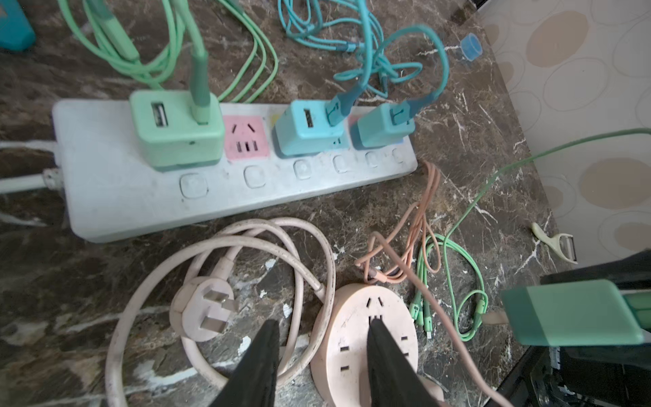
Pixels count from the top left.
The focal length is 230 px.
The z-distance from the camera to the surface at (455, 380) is 0.270 metres.
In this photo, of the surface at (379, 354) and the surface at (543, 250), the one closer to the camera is the surface at (379, 354).
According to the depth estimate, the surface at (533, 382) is 0.324 metres from the camera.
